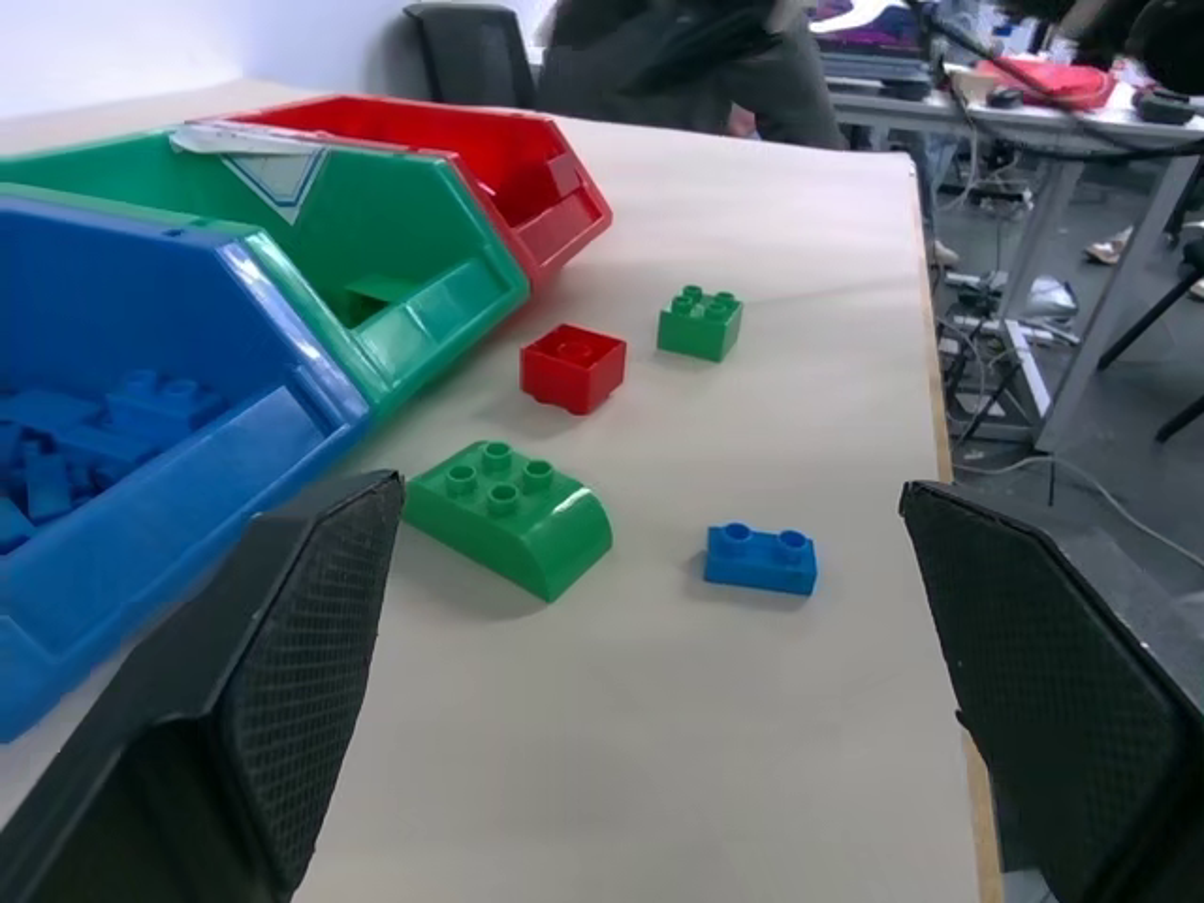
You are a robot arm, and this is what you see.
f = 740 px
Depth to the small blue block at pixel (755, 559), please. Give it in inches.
The camera is 8.5 in from the small blue block at pixel (755, 559).
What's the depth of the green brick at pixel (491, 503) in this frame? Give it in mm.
I'd estimate 211 mm.
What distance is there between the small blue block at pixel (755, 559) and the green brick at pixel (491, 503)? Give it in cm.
I'd say 7.8 cm.
